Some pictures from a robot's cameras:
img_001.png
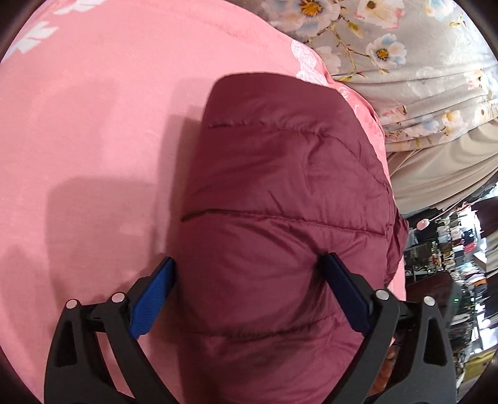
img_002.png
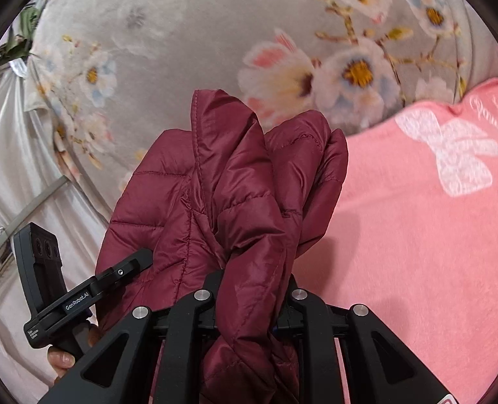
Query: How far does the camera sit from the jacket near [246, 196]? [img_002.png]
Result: 88 mm
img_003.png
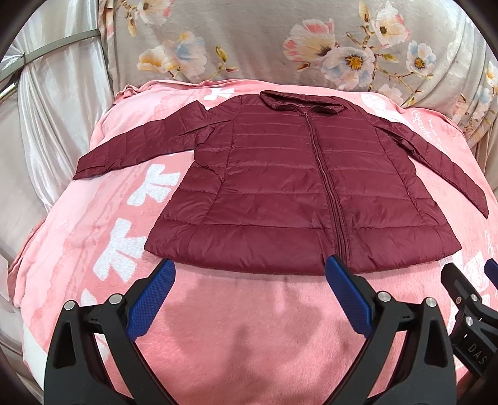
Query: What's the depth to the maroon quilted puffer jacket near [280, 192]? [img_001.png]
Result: 102 mm
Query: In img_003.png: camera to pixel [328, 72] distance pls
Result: 535 mm
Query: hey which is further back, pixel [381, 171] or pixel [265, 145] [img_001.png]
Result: pixel [381, 171]
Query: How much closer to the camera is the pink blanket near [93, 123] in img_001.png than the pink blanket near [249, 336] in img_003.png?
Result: 63 mm
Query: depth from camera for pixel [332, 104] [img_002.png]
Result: 370 mm
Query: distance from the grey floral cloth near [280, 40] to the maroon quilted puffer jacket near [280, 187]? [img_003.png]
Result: 533 mm
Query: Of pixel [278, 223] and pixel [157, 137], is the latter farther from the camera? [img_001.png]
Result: yes
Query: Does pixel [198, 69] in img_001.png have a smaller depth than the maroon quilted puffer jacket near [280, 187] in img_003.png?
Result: yes
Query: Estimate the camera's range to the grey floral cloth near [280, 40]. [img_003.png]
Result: 453 mm
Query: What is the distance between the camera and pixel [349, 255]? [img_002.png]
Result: 236 mm
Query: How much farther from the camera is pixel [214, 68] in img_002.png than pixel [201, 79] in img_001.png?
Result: 136 mm
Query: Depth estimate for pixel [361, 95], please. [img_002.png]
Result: 342 mm
